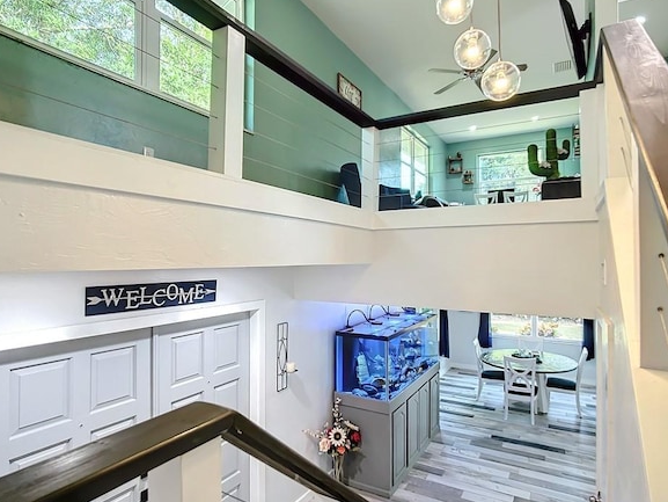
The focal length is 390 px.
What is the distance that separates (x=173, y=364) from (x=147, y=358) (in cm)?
23

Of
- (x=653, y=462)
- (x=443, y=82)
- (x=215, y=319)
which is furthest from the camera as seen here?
(x=443, y=82)

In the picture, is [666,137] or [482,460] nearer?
[666,137]

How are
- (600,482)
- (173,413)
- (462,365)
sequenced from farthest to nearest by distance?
1. (462,365)
2. (600,482)
3. (173,413)

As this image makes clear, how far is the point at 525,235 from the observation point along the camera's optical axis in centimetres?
257

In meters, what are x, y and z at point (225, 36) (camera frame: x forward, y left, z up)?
(1.81, 0.51, 1.01)

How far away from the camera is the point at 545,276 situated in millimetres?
2515

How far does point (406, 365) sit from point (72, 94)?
14.5 ft

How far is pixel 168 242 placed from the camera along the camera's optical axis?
5.10 feet

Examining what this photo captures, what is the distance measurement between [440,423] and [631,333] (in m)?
5.77

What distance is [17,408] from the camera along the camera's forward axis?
2128 mm

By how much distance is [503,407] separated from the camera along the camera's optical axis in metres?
6.75

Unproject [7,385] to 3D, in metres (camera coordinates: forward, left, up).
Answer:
(2.07, 1.72, -0.71)

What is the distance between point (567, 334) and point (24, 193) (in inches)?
349

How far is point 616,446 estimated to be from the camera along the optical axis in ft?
4.75

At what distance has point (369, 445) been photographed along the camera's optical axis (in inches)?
172

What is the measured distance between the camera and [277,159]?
12.5ft

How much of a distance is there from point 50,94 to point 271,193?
1306 millimetres

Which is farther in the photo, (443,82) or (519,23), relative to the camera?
(443,82)

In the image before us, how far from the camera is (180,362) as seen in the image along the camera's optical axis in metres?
3.00

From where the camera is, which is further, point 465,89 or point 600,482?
point 465,89

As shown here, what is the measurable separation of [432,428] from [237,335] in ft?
11.9

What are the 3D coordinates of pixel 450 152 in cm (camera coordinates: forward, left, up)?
(912, -276, 232)
